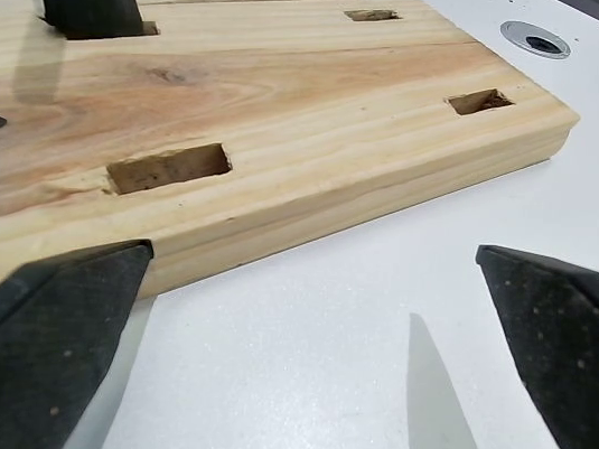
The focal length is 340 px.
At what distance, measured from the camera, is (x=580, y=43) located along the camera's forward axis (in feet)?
0.942

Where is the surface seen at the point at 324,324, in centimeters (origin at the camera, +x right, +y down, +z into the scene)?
(0.8, 3.3, 11.2)

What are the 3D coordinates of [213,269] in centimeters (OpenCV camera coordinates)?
(-3.0, 1.6, 12.1)

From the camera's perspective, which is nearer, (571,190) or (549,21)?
(571,190)

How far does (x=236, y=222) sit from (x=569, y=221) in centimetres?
15.3

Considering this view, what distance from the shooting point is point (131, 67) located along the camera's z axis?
0.146m

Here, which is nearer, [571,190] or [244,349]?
[244,349]

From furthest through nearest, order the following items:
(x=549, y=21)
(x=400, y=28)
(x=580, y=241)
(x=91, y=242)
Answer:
(x=549, y=21) > (x=400, y=28) > (x=580, y=241) > (x=91, y=242)

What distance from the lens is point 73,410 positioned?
6.8 centimetres

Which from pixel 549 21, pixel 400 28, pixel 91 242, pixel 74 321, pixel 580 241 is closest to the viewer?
pixel 74 321

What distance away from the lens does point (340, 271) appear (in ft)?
0.410

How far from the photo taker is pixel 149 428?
0.296ft

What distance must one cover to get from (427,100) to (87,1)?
155mm

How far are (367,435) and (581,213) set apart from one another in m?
0.148

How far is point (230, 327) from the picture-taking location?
4.30 inches

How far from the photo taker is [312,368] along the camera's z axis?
104 millimetres

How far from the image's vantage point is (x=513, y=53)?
0.842 feet

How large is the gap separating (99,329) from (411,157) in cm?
11.5

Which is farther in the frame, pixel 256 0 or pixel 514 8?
pixel 514 8

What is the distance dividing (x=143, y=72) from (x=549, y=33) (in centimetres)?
33.8

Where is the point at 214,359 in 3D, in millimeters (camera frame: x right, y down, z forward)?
(-25, 41, 103)

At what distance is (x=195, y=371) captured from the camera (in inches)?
3.95

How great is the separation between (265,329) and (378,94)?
0.373 feet
